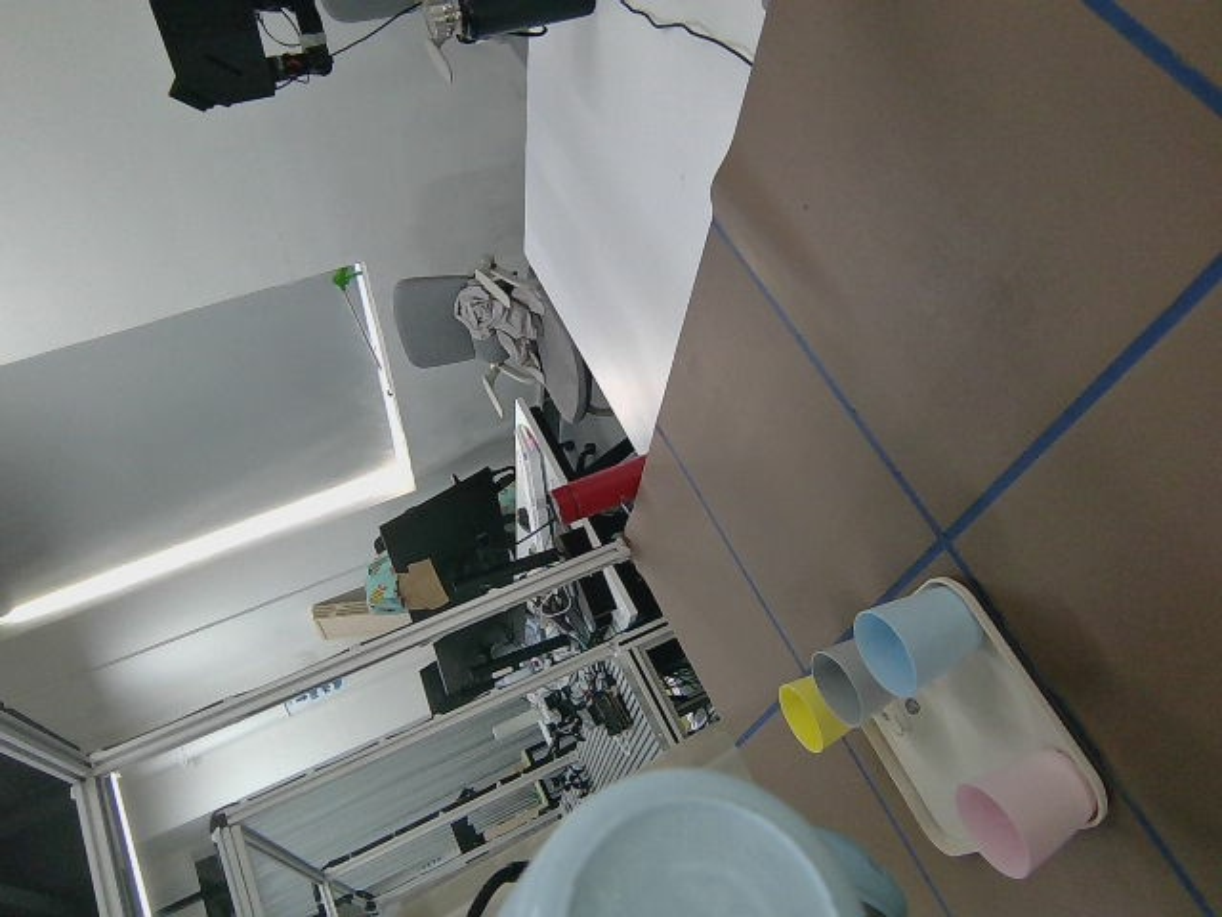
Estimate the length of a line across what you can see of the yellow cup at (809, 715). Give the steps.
Physical size ≈ 7.7 cm
Edge pixels: (786, 684), (831, 744)
Size in pixels = √((831 - 786)² + (744 - 684)²) = 75 px
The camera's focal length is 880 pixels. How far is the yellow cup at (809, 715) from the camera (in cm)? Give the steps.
Depth = focal length × physical size / size in pixels = 880 × 7.7 / 75 = 90.3 cm
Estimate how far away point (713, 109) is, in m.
1.041
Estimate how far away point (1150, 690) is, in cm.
59.9
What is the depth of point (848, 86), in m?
0.662
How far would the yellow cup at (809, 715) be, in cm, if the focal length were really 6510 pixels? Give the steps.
Depth = focal length × physical size / size in pixels = 6510 × 7.7 / 75 = 668.4 cm
